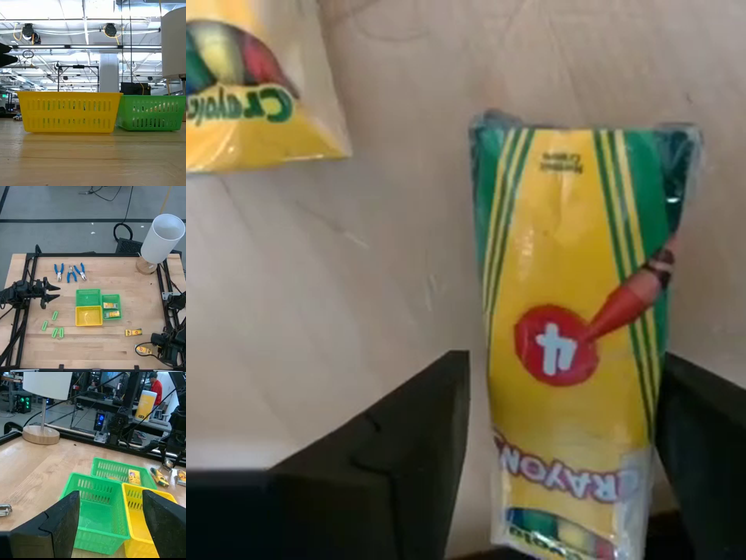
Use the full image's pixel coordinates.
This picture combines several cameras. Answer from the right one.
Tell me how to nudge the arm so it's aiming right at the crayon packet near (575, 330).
right by 0.1 cm, then up by 2.1 cm
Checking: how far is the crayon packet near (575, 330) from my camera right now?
8.0 cm
